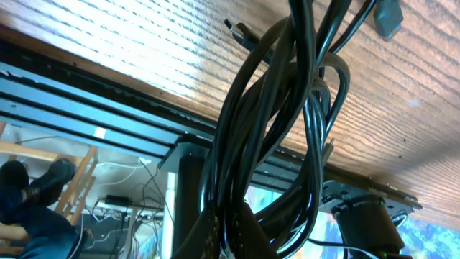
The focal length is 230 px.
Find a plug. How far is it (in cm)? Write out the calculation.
Location: (389, 18)
Opposite edges: (374, 20), (402, 20)
Size in pixels = 402 - 374 = 28 px
Actual size ≈ 1.9 cm
Depth = focal length * actual size / size in pixels = 230 * 1.9 / 28 = 15.6 cm
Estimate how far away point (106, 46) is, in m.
0.16
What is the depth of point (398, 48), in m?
0.17
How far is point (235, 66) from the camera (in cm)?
17.5
